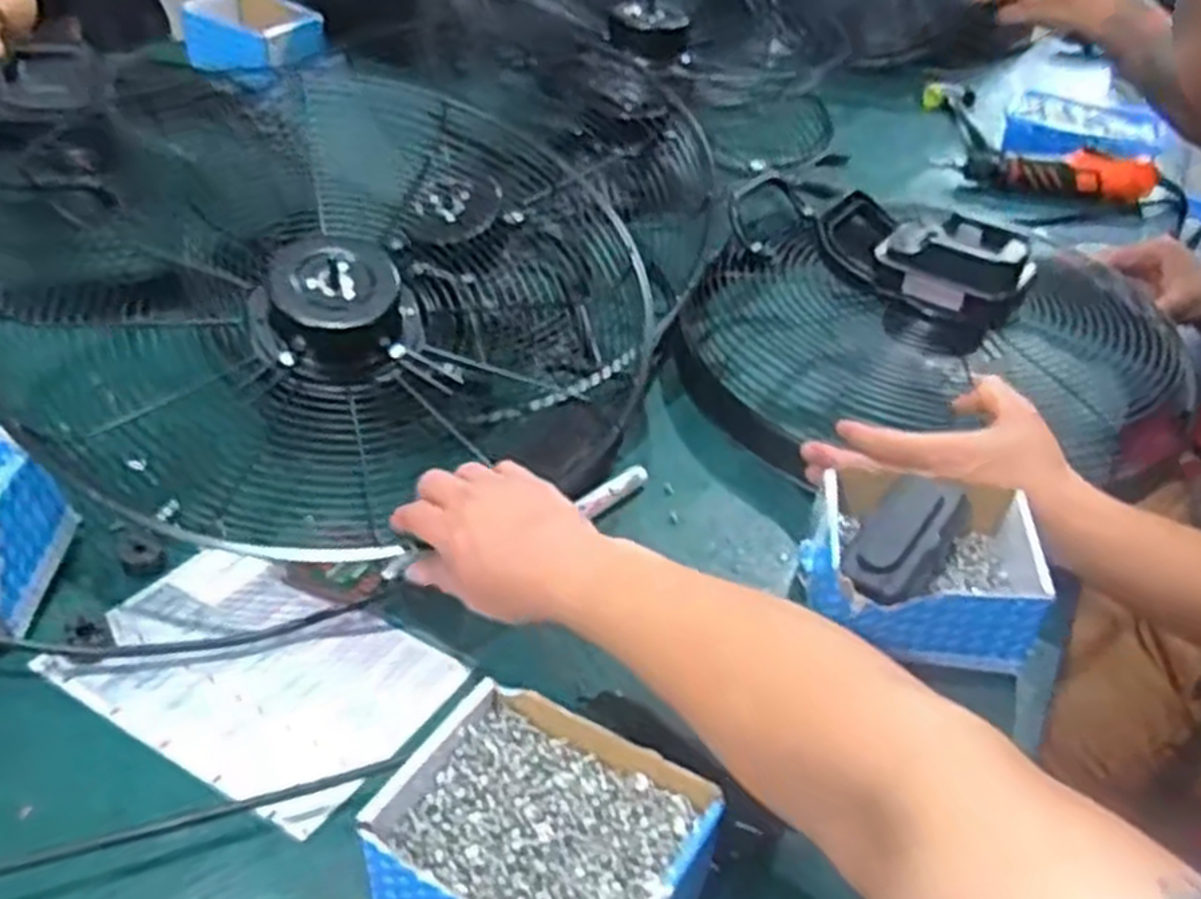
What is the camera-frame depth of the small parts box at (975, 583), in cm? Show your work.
Edges: (796, 558), (1055, 594)
Real span across the line of sight ≈ 16.9 cm
Span in the image = √((1055 - 796)² + (594 - 558)²) = 261 px
Focal length ≈ 950 px
Distance from the camera = focal length · real span / span in the image = 950 · 16.9 / 261 = 61.5 cm
